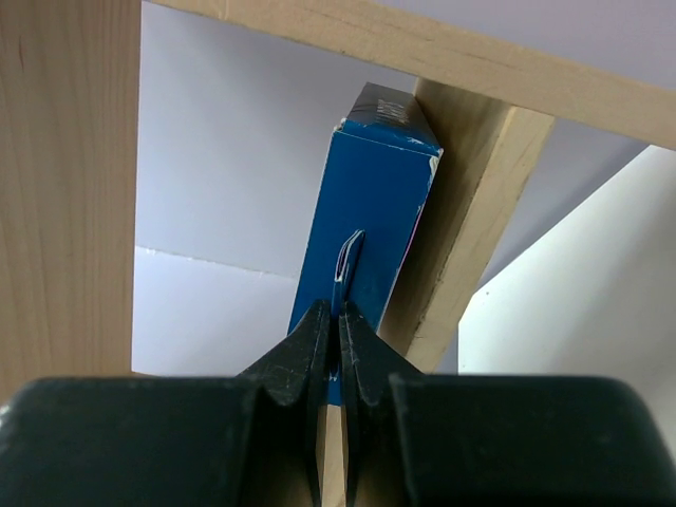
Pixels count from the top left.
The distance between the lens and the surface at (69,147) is 9.5 inches.
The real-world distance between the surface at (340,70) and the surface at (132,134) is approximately 7.0 inches.
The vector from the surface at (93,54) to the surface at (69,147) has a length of 2.2 inches.
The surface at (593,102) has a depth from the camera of 4.7 inches.
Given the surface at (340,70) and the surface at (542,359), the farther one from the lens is the surface at (542,359).
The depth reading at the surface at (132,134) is 12.7 inches.
